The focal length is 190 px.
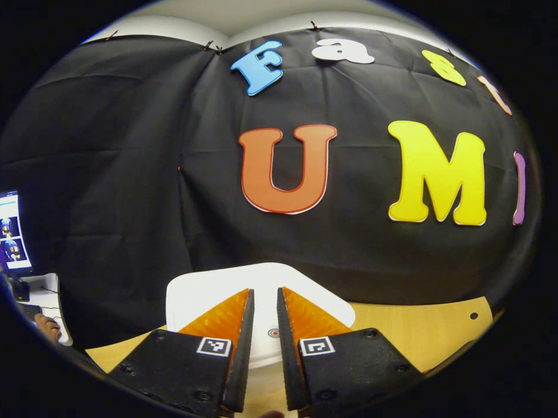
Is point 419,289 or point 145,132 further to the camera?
point 145,132

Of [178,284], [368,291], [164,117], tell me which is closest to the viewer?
[178,284]

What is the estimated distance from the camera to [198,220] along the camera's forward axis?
649 millimetres

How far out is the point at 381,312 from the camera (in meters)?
0.432

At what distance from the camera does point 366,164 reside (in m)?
0.425

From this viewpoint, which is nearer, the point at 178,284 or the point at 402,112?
the point at 178,284

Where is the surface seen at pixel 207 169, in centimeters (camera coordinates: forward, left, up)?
(59.7, 24.7, 15.9)

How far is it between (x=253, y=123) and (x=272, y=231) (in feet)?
1.337

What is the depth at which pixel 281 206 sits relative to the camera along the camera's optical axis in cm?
52.3

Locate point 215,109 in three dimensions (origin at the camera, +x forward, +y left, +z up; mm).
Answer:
(582, 235, 433)

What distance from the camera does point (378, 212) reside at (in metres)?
0.424

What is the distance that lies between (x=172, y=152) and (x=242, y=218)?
40.5 cm

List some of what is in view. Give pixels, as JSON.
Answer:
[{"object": "white desktop bin", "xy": [201, 297]}, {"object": "lit monitor", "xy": [7, 232]}]

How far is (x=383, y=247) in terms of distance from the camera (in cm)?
42.5

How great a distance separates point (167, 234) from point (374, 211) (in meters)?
0.696

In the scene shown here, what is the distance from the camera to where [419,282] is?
0.389 meters

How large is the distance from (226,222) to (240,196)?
0.112m

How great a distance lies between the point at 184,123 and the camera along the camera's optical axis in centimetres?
61.0
